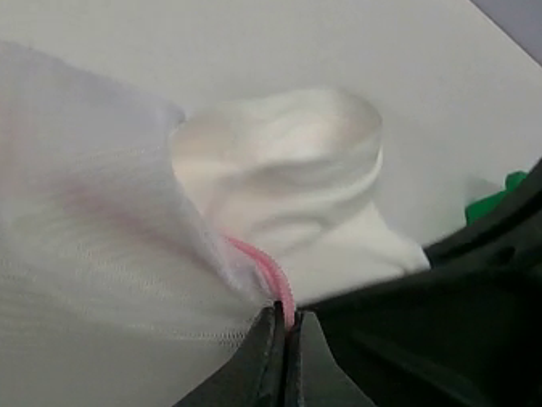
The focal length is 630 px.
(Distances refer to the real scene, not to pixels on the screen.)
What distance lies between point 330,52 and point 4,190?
29.5cm

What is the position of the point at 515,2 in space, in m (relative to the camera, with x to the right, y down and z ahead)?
(0.287, -0.236, 0.733)

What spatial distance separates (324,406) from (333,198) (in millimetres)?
92

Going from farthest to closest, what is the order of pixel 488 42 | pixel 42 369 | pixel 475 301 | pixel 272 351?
1. pixel 488 42
2. pixel 42 369
3. pixel 475 301
4. pixel 272 351

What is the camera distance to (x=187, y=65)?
39.5 cm

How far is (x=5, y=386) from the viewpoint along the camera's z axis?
0.863ft

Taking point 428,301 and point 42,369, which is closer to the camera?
point 428,301

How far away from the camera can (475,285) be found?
0.513 ft

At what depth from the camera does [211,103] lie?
400mm

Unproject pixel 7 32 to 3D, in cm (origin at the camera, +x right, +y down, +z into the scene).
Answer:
(-12.8, -8.3, 32.1)

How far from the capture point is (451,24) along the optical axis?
672 millimetres

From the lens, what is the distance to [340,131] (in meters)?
0.173

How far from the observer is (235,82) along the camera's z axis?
0.420m

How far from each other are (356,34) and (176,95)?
0.217 m

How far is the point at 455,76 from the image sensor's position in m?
0.647

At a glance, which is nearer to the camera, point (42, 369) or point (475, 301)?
point (475, 301)

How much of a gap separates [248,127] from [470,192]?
0.461 meters

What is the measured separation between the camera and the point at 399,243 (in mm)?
178

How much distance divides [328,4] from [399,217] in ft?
0.601

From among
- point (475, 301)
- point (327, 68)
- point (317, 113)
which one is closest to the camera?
point (475, 301)

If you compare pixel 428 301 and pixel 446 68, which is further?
pixel 446 68

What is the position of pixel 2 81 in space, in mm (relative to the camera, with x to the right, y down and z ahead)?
(-127, -58, 312)

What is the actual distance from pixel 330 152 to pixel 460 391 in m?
0.072
